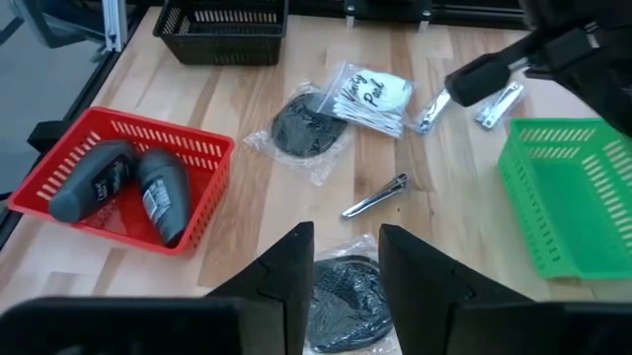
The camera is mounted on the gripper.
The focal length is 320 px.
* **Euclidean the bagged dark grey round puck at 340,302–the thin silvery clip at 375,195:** 0.108 m
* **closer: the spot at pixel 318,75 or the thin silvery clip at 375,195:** the thin silvery clip at 375,195
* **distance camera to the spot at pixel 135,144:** 0.329 m
